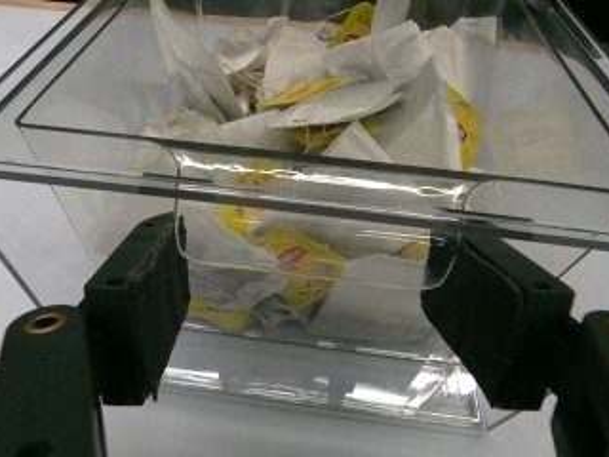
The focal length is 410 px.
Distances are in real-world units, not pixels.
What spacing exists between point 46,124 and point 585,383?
0.11m

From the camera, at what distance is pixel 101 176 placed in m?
0.07

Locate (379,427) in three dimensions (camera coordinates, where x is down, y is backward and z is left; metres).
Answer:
(0.075, -0.158, -0.028)

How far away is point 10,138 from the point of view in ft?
0.29

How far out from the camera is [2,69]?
0.940ft

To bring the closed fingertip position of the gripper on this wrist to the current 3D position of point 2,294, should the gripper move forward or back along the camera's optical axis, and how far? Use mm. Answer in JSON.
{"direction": "forward", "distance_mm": 61}

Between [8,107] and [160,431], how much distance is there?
0.12 meters

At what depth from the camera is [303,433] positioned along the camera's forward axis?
0.502 feet

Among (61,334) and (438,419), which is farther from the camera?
(438,419)

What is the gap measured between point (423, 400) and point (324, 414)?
0.130 ft

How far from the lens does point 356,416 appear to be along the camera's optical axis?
0.16m

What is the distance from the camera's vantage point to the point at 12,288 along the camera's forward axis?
17.6cm

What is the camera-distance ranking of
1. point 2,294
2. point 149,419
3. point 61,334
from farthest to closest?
1. point 2,294
2. point 149,419
3. point 61,334

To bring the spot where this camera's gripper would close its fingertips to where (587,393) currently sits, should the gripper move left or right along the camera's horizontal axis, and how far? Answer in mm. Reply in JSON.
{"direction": "right", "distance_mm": 44}

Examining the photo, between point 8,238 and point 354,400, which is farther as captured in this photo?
point 354,400

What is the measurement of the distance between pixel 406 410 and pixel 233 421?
0.07m

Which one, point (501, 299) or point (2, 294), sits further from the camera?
point (2, 294)

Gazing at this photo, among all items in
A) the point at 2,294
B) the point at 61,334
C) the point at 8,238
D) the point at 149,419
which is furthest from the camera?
the point at 2,294

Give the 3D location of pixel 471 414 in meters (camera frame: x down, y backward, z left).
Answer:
(0.072, -0.164, -0.064)

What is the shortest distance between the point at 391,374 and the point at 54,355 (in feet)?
0.46

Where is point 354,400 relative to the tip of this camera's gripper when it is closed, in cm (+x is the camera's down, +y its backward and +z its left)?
(5.8, -4.9, -2.0)

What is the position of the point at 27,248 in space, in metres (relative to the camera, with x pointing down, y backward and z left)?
(0.005, -0.096, 0.068)

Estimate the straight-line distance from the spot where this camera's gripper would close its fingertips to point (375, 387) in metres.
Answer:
0.08

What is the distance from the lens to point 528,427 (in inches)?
6.47

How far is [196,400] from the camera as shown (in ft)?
0.51

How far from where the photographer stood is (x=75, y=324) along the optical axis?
0.06m
